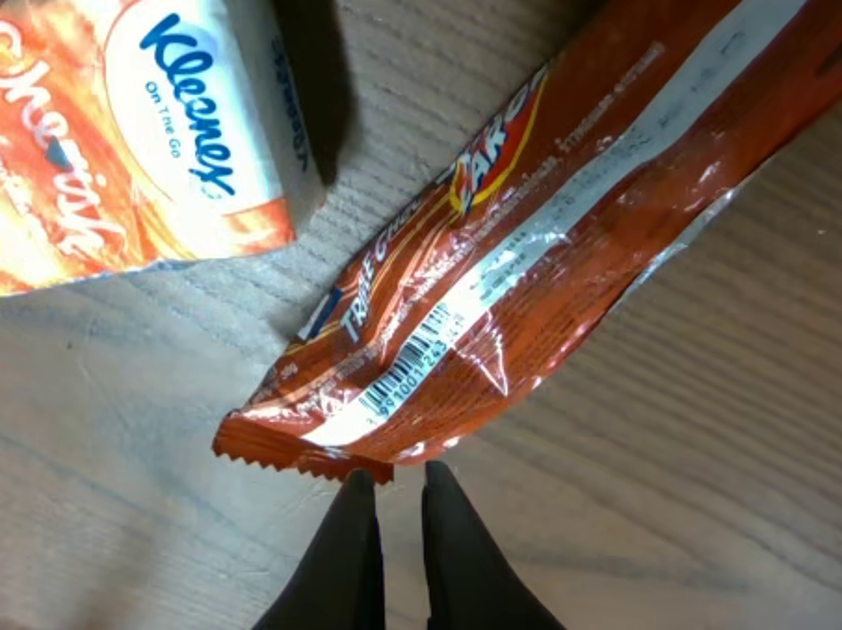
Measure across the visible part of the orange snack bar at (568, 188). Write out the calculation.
True span ≈ 4.3 cm
Edge pixels: (497, 114), (646, 270)
Apparent span = √((646 - 497)² + (270 - 114)²) = 216 px
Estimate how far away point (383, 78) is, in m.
0.122
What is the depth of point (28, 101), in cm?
10.3
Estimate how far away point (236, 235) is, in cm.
11.0
